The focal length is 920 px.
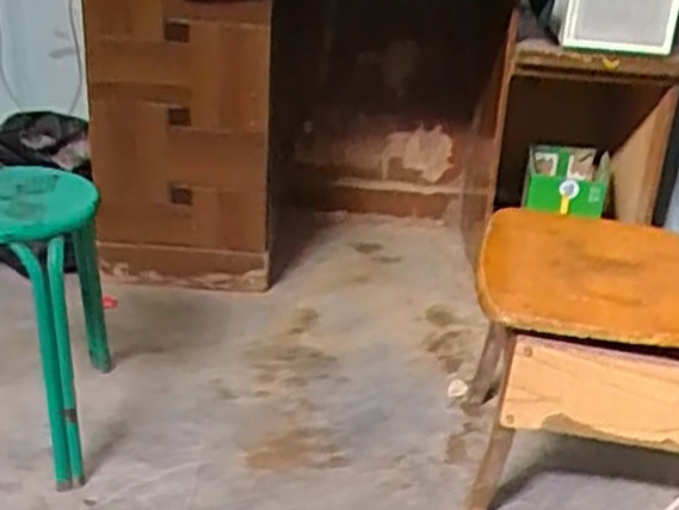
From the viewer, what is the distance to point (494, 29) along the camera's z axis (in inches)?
81.36

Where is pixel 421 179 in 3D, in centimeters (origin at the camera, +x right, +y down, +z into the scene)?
(21.6, -19.6, 240.1)

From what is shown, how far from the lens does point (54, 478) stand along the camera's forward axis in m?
1.465

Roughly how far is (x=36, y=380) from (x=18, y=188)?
43.3 centimetres

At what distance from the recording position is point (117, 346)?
70.40 inches

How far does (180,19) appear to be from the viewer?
1.688 m

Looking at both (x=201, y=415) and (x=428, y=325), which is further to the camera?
(x=428, y=325)

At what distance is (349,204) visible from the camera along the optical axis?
2371mm

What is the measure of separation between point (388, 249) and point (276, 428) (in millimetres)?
830

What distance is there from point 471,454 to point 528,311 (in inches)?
14.96

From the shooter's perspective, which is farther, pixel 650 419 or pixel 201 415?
pixel 201 415

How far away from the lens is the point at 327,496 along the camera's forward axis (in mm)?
1505

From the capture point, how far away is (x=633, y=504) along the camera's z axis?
149.4 centimetres

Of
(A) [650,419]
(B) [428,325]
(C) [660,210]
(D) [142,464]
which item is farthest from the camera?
(C) [660,210]

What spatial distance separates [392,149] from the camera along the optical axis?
2317 mm

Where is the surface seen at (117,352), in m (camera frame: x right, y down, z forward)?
(-0.423, 0.188, 1.791)

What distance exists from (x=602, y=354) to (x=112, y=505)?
775mm

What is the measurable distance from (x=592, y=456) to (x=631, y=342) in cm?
34.7

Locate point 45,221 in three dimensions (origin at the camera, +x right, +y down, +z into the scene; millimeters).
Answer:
(-415, -47, 1336)

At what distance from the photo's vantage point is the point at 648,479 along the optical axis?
154.1 cm

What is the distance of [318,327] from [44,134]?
2.346 ft

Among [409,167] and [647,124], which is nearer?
[647,124]

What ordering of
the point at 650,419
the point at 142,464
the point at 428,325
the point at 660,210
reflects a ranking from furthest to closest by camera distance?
the point at 660,210 → the point at 428,325 → the point at 142,464 → the point at 650,419
